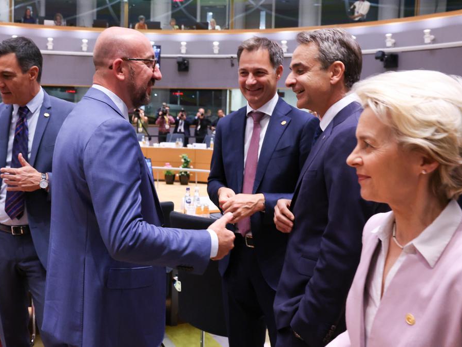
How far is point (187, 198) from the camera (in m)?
5.480
